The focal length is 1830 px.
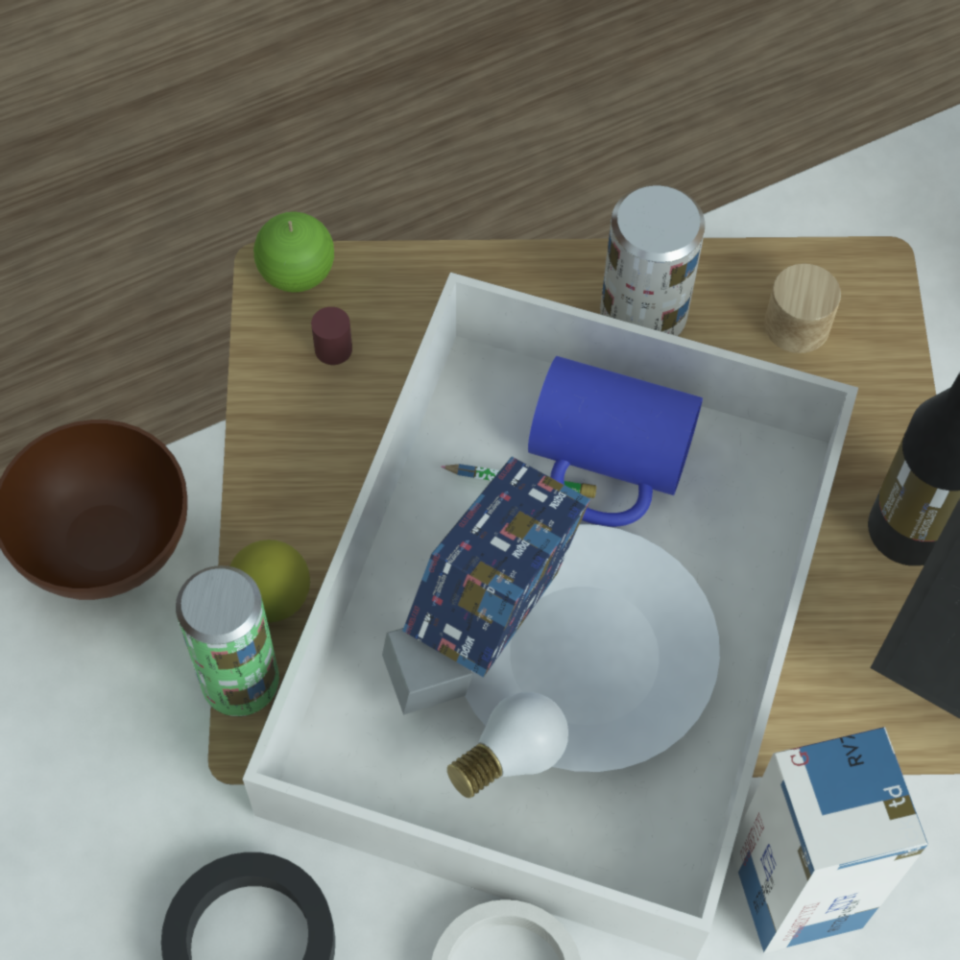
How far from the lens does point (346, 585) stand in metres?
1.241

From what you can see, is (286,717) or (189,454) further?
(189,454)

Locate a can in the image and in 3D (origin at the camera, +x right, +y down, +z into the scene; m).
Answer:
(228, 639), at (-0.154, 0.098, 1.119)

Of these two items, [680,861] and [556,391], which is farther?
[556,391]

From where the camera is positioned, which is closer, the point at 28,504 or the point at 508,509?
the point at 508,509

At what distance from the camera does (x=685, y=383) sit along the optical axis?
52.27 inches

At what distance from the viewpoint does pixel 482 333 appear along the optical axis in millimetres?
1359

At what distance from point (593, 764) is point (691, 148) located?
1.259 m

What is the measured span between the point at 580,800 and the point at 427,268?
1.434 ft

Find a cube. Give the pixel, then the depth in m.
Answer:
[421,673], 1.172 m

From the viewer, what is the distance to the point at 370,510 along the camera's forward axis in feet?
4.091

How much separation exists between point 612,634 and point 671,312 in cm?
24.5

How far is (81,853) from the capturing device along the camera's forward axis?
1.189 meters

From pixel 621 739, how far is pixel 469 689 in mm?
106

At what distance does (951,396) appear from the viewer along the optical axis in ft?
3.733

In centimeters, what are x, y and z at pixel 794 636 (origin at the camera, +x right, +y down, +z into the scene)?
(21.8, 10.9, 126.5)

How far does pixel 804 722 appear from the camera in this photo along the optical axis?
1236 millimetres

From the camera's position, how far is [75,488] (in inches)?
51.28

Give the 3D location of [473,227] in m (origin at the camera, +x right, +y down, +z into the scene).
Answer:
(-0.008, -0.308, 2.226)
